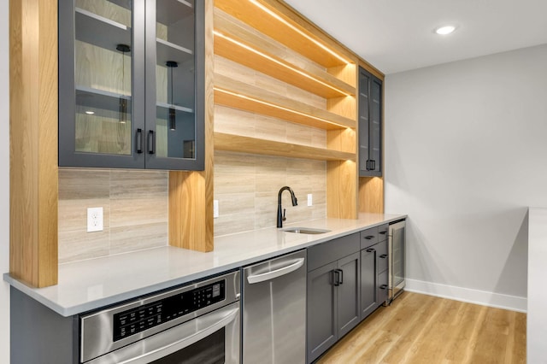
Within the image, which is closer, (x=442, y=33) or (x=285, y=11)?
(x=285, y=11)

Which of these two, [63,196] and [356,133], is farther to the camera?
[356,133]

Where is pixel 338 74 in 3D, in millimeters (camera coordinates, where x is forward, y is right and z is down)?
(3621, 681, -1132)

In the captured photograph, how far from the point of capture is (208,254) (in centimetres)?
188

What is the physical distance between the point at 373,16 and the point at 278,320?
2342 mm

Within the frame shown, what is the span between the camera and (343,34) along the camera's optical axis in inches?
119

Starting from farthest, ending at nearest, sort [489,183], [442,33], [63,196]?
[489,183] > [442,33] > [63,196]

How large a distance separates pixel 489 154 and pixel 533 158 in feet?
1.22

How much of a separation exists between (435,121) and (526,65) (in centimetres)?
94

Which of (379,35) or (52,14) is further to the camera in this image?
(379,35)

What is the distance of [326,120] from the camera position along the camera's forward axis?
10.2 ft

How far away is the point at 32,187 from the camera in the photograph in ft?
4.38

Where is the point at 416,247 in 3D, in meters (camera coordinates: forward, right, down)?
(3.96, 1.65, 0.76)

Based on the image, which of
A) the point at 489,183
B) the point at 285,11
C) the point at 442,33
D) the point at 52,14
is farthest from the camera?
the point at 489,183

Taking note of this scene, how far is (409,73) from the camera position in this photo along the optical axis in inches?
158

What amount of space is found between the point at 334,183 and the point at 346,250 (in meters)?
1.11

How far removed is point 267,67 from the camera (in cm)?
267

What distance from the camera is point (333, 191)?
3.67 meters

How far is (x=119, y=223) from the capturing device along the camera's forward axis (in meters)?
1.88

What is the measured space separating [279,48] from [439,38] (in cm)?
163

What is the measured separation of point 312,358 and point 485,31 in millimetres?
3016

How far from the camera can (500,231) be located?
3486 millimetres

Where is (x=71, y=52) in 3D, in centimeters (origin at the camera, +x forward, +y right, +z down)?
(136, -80, -51)
